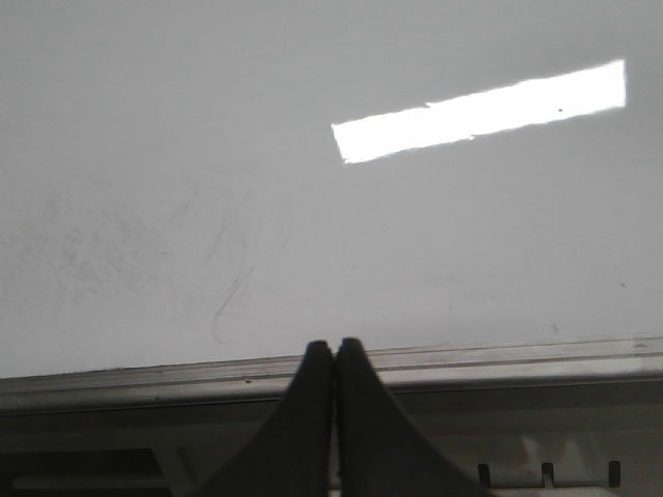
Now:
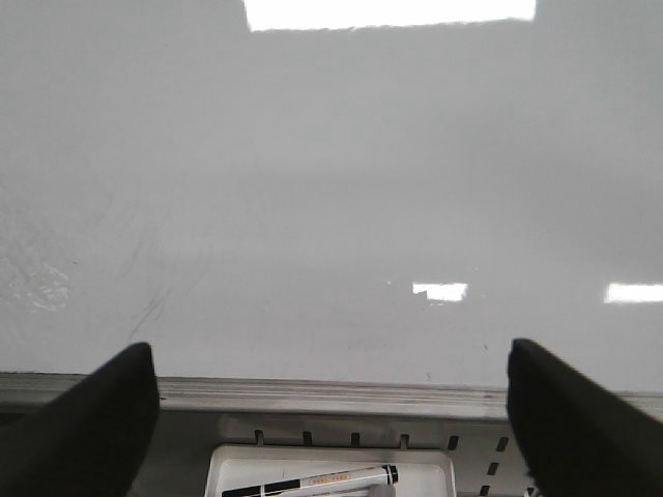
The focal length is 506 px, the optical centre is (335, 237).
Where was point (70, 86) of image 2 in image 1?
[163, 98]
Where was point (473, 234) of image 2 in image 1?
[578, 158]
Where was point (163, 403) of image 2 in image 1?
[248, 386]
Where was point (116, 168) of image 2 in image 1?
[201, 159]
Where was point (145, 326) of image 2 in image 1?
[230, 306]
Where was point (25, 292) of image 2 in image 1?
[118, 287]
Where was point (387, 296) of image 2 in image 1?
[487, 241]
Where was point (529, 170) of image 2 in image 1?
[630, 81]
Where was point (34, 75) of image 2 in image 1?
[134, 95]
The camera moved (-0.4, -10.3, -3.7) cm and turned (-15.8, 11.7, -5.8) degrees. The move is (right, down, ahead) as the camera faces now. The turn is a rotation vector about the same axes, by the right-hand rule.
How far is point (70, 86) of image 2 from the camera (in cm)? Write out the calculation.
Match in image 1: (163, 98)
Lens distortion: small
With the camera's turn undone = (163, 98) rotated by (15.8, -11.7, 5.8) degrees = (29, -123)
Disparity in y = -123 - 86 = -209 px
Pixels from centre = -123 - 237 = -360 px
Depth = (focal length * move down - pixels from centre * move ahead) / disparity = (506 * (-10.3) - (-360) * (-3.7)) / (-209) = (-5211.8 - 1332) / (-209) = -6543.8 / (-209) = 31.3 cm
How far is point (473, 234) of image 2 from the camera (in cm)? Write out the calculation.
Match in image 1: (578, 158)
Lens distortion: small
With the camera's turn undone = (578, 158) rotated by (15.8, -11.7, 5.8) degrees = (487, 38)
Disparity in y = 38 - 234 = -196 px
Pixels from centre = 38 - 237 = -199 px
Depth = (focal length * move down - pixels from centre * move ahead) / disparity = (506 * (-10.3) - (-199) * (-3.7)) / (-196) = (-5211.8 - 736.3) / (-196) = -5948.1 / (-196) = 30.3 cm
